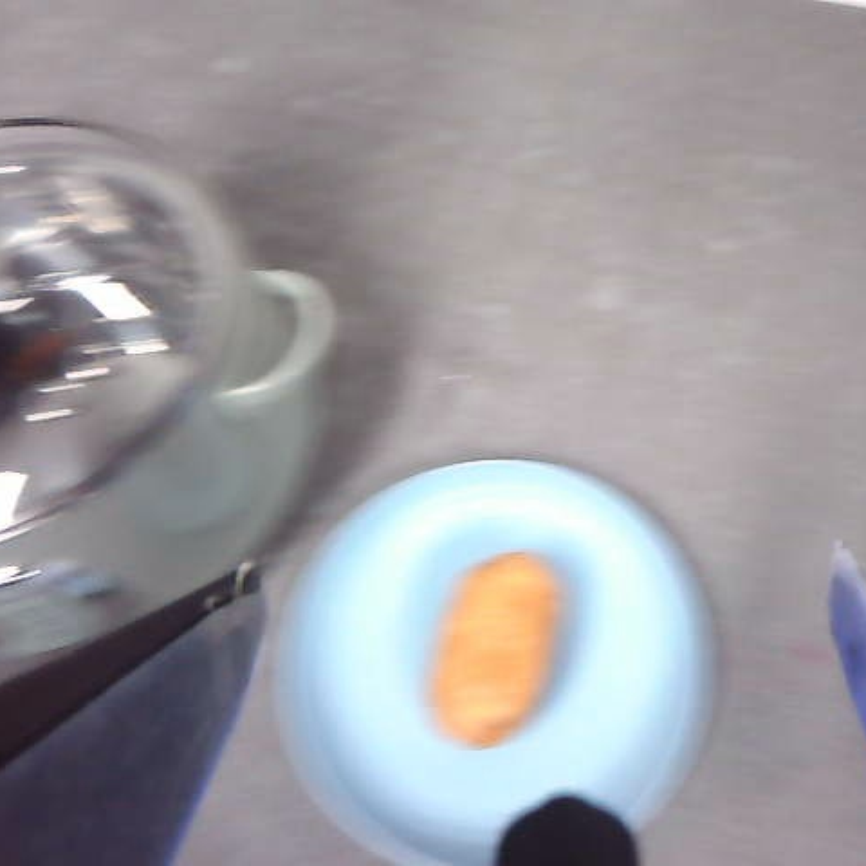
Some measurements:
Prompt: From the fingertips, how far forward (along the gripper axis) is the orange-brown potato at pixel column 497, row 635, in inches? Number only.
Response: 7.4

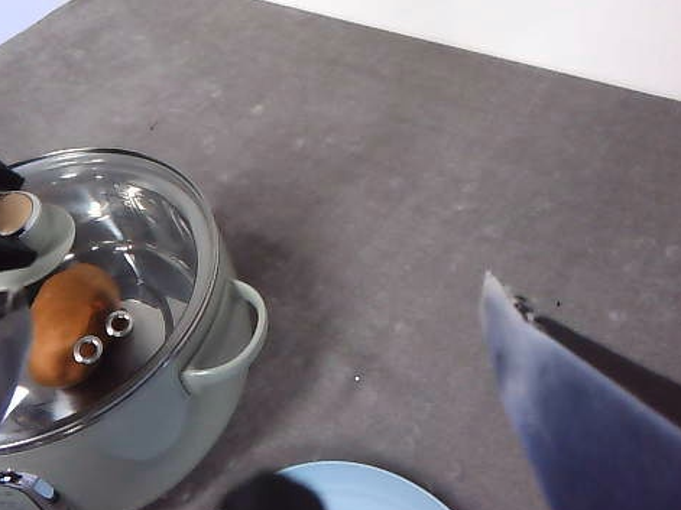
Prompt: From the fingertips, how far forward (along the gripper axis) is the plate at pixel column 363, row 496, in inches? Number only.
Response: 7.9

